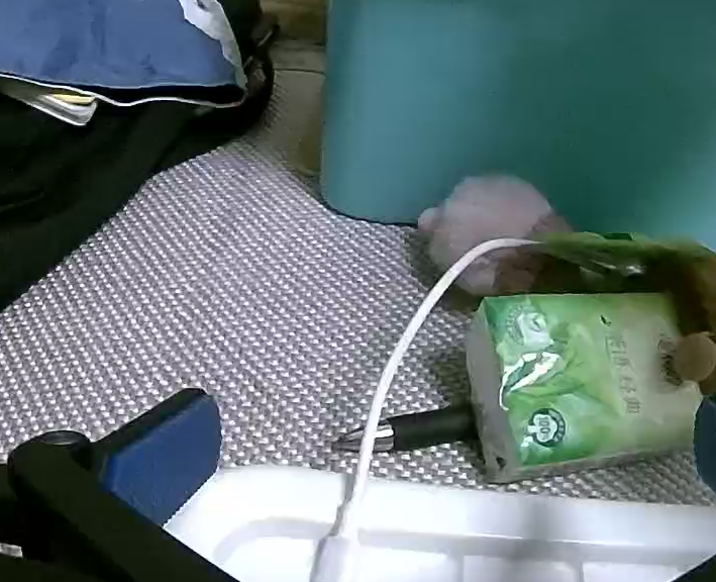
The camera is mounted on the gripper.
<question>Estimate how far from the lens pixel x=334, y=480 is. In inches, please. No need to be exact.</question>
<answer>roughly 8 in</answer>
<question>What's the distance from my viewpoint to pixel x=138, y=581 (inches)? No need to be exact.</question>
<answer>roughly 3 in</answer>
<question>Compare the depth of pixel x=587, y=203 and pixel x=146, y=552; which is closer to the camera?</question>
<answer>pixel x=146, y=552</answer>
